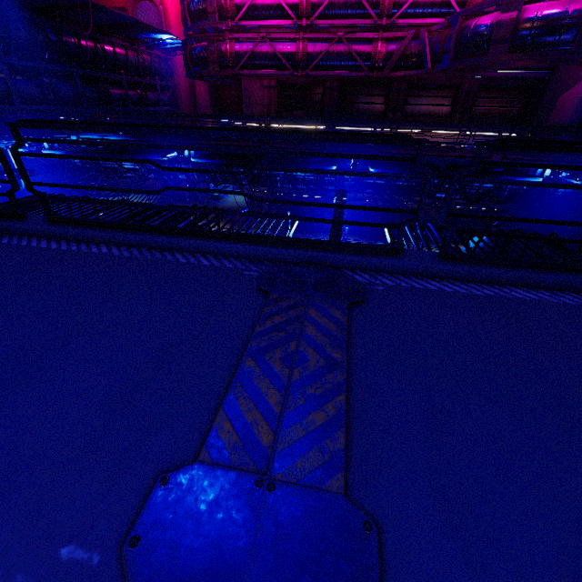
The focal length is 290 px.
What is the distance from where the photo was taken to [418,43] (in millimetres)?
17594

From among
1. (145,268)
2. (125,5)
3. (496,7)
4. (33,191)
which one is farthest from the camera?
(125,5)

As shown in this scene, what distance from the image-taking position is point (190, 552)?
1.21 metres

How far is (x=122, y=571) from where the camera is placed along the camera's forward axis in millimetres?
1179

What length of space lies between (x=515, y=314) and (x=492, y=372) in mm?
990

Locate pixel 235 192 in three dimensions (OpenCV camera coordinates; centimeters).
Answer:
(-67, -118, 348)

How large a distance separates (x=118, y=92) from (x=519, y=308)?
1242 inches

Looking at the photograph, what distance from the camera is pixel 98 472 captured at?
149cm

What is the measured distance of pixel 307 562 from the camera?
119 centimetres

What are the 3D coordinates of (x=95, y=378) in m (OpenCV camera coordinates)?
(-1.34, 0.60, 2.00)

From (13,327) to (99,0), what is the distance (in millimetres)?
42182

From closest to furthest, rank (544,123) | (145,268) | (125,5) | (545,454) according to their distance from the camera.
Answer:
(545,454) < (145,268) < (544,123) < (125,5)

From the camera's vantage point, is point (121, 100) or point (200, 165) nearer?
point (200, 165)

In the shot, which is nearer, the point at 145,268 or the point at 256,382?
the point at 256,382

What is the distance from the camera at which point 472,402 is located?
6.28ft

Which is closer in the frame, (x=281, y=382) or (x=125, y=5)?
(x=281, y=382)

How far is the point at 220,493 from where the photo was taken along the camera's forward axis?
1.40 metres

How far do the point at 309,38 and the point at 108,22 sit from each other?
13585 millimetres

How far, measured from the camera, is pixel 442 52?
15.7 m

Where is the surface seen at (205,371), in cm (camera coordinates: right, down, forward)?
(-61, 57, 208)

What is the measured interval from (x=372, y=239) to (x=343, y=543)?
27.5 meters

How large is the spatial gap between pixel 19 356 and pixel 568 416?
3801 millimetres

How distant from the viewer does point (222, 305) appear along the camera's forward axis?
2.78 m
